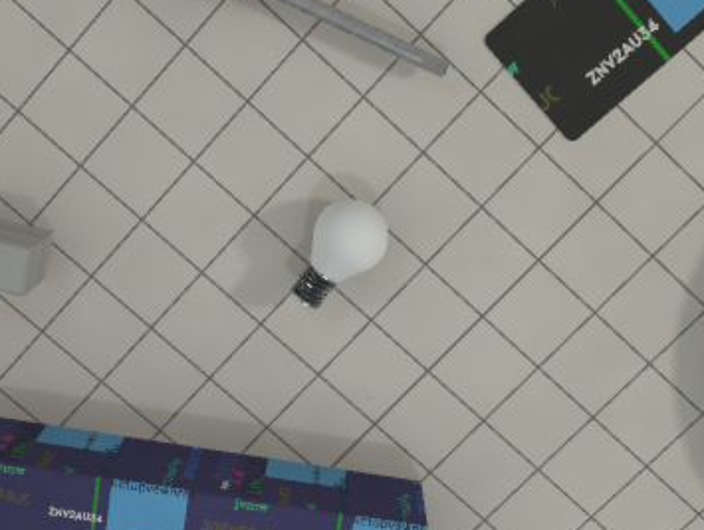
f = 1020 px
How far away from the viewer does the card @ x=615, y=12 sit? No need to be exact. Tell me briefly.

About 0.39m from the camera.

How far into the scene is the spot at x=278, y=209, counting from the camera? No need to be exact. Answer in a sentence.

It's about 0.41m away.

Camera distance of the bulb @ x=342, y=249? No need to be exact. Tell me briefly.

0.38m or so.

